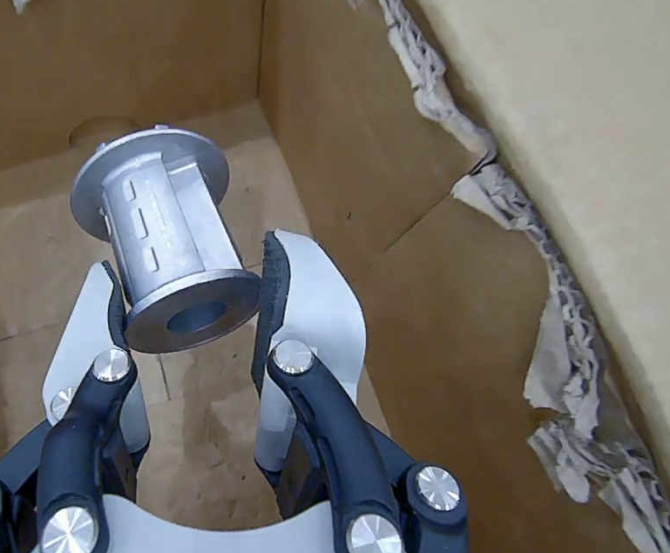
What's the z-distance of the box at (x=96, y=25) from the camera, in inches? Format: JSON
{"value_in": 6.7}
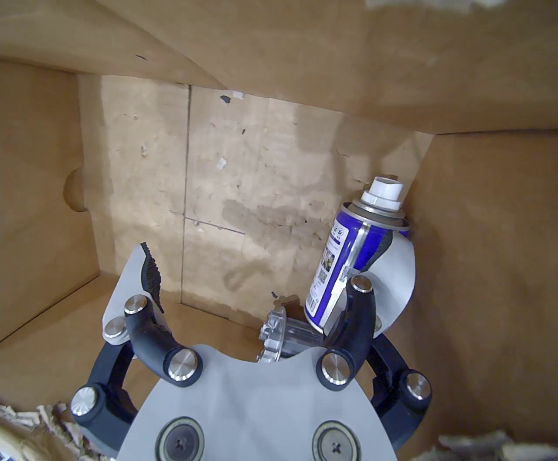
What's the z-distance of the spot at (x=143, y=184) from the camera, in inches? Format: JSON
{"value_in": 8.2}
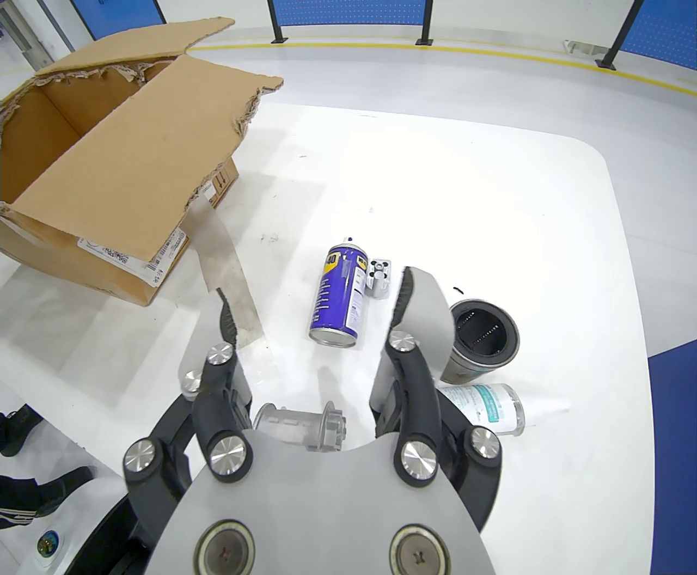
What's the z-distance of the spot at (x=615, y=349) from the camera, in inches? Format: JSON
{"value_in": 8.9}
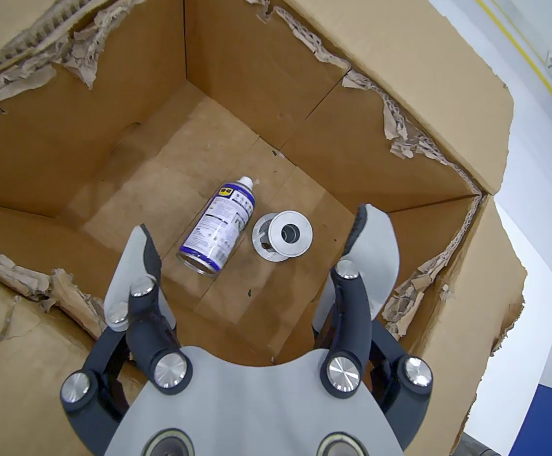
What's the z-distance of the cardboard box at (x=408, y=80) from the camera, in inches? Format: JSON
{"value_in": 6.7}
